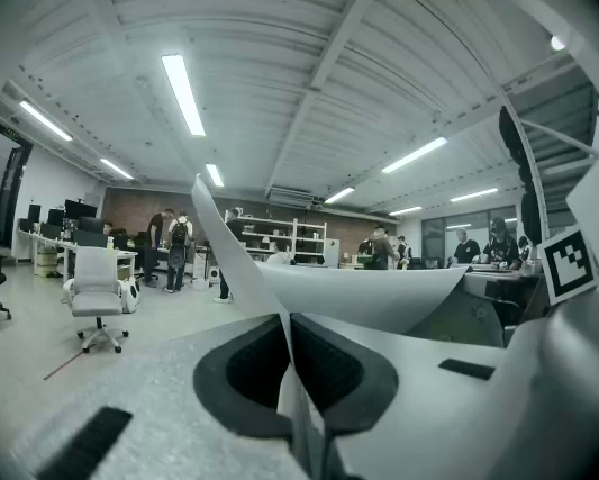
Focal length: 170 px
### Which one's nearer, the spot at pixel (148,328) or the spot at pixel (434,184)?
The spot at pixel (148,328) is nearer the lens.

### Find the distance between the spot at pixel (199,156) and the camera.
I'd say 3.05 meters.

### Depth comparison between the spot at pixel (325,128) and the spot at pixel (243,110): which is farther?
That's the spot at pixel (325,128).

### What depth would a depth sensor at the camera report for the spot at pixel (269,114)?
I'd say 1.93 meters.

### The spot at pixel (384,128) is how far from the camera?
The depth is 2.03 meters.

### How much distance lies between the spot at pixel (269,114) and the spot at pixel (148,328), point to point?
Approximately 3.11 meters.

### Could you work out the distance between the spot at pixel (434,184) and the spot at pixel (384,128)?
2.63 meters or so.

